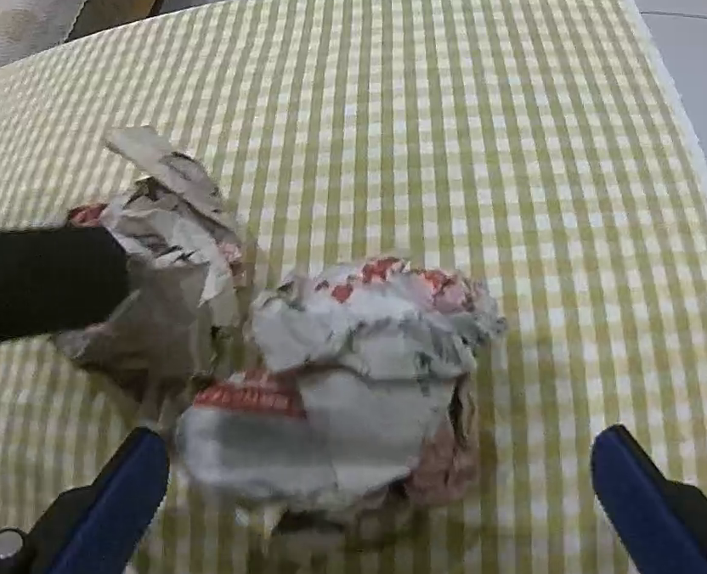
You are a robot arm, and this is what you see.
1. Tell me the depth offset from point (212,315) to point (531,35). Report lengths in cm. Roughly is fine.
9 centimetres
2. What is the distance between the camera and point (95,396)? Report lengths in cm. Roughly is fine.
17 centimetres
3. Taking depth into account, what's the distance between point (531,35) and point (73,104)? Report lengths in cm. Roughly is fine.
24 centimetres
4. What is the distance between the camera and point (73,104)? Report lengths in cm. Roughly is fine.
25 centimetres
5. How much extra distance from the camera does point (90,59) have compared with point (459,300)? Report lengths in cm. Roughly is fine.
14 centimetres
